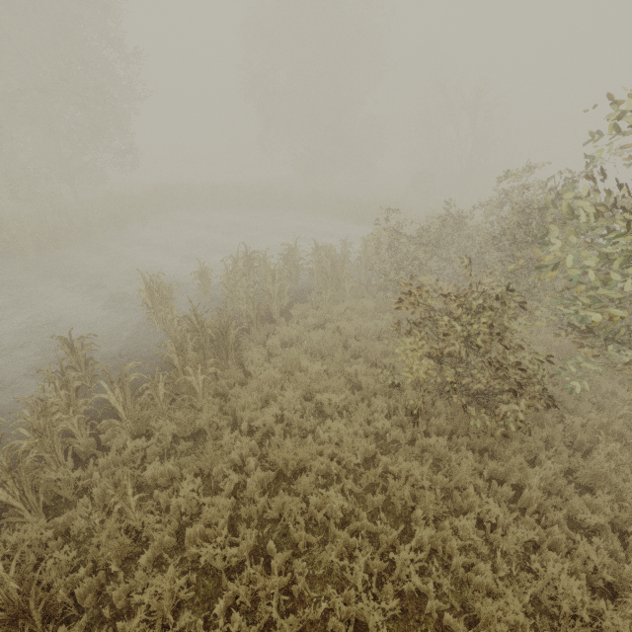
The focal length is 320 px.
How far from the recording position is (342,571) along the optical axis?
4.56m

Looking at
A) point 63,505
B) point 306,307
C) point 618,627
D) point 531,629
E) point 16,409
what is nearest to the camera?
point 618,627

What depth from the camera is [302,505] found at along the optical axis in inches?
190

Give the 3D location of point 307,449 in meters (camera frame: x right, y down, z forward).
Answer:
(-0.16, 2.48, 5.86)

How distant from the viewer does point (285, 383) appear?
7.56m

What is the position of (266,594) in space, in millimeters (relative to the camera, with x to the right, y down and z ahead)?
(-657, 3676, 4164)

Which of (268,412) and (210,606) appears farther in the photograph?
(268,412)

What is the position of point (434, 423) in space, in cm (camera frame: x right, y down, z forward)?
(253, 228, 673)

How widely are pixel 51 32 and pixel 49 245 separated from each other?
12952mm

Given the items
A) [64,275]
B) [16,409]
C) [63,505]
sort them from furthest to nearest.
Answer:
[64,275] → [16,409] → [63,505]

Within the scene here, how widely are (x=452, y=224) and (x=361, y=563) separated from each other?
1160 centimetres

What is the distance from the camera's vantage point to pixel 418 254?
10.6 metres

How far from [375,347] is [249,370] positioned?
145 inches

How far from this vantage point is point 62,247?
16.7 meters

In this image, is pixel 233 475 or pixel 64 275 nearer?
pixel 233 475

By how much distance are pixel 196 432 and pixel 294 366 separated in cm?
284

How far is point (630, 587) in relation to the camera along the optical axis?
4332mm

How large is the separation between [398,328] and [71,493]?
6789 millimetres

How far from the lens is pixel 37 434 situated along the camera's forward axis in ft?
16.5

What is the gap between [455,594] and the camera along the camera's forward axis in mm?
4371

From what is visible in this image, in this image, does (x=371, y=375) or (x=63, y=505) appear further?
(x=371, y=375)

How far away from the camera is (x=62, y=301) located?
11.6 m
